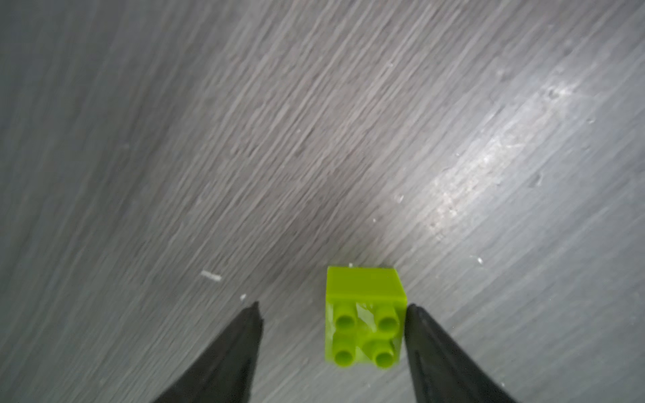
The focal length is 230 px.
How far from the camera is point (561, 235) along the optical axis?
0.095m

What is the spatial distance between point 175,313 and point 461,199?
0.477 ft

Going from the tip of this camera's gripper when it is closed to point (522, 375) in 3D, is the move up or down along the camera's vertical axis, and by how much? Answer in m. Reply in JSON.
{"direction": "down", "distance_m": 0.038}

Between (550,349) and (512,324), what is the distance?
0.025 m

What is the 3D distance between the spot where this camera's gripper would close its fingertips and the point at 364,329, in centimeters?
1.7

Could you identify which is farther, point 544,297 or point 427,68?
point 544,297

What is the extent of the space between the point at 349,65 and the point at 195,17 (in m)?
0.057

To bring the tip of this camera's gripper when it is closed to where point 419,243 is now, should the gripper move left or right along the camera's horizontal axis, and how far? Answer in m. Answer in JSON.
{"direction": "right", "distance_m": 0.040}

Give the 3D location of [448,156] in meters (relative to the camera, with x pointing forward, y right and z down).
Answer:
(0.089, 0.047, -0.014)

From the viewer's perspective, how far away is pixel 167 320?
0.381 ft

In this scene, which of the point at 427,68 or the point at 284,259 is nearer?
the point at 427,68

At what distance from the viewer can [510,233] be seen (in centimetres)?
9.6

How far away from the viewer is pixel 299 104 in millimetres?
85

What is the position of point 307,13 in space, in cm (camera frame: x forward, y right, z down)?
(7.8, -0.7, -5.8)

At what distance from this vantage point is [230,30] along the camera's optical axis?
80 millimetres

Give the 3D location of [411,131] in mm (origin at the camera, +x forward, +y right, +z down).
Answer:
(87, 32, -23)

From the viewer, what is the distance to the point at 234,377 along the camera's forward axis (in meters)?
0.082

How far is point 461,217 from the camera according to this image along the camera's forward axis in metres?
0.095

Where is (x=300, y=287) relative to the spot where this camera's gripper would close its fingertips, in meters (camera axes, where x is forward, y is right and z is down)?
(0.012, -0.014, -0.009)

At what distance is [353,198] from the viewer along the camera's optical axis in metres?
0.094

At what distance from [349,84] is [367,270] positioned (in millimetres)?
73

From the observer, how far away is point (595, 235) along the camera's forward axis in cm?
9.5

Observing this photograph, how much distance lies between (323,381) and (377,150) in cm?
11.9

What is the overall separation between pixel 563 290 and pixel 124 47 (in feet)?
0.673
